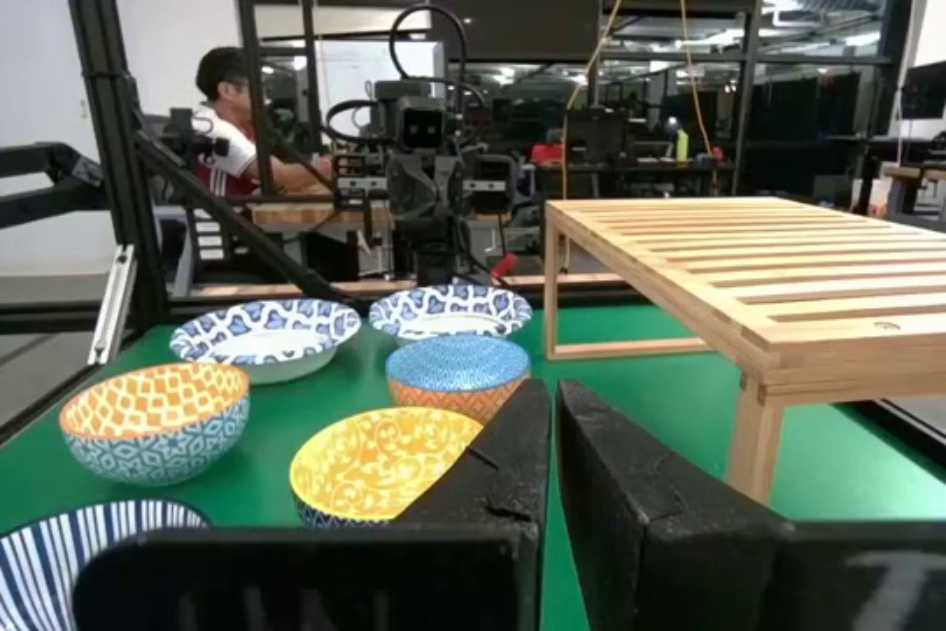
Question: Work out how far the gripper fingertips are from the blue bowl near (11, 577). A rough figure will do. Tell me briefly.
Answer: The blue bowl near (11, 577) sits 0.31 meters from the gripper's fingertips.

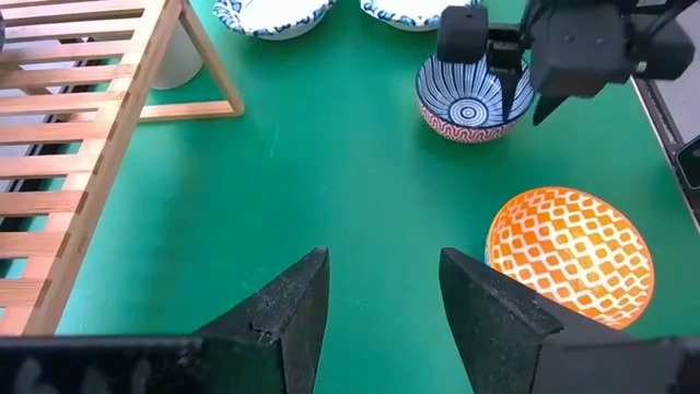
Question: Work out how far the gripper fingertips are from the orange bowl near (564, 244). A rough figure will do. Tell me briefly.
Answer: The orange bowl near (564, 244) sits 0.24 meters from the gripper's fingertips.

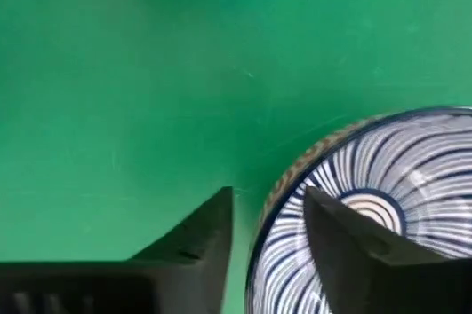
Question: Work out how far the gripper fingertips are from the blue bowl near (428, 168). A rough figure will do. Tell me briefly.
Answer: The blue bowl near (428, 168) sits 0.07 meters from the gripper's fingertips.

